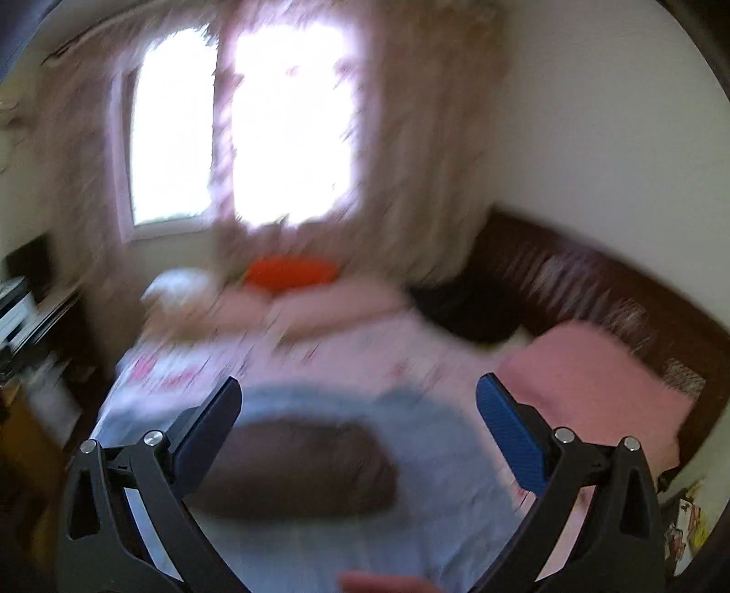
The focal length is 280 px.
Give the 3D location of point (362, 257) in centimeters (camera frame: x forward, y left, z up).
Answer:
(163.5, -1.3, 23.9)

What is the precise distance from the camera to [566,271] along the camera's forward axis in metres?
1.083

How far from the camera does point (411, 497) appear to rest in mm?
596

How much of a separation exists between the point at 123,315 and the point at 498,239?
238.4 centimetres

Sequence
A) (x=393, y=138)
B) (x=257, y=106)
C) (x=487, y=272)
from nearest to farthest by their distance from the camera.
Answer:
(x=257, y=106)
(x=393, y=138)
(x=487, y=272)

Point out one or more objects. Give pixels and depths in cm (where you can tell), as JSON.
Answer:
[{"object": "rolled pink quilt", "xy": [607, 379]}, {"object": "dark headboard", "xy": [593, 283], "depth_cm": 93.2}]

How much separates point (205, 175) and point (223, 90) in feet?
1.553

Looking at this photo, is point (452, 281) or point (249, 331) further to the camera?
point (452, 281)

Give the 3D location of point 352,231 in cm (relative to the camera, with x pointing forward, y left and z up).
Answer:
(154.6, 4.6, 37.4)

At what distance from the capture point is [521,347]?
3.909ft

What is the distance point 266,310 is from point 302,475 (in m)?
0.902

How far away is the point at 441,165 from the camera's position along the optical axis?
1.478m

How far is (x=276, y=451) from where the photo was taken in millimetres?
607

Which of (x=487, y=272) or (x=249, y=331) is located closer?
(x=249, y=331)

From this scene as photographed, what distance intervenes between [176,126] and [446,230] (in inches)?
68.91

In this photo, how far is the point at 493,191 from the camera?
159.6cm

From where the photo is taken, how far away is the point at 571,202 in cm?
104.8

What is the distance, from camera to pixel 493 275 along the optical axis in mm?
1570
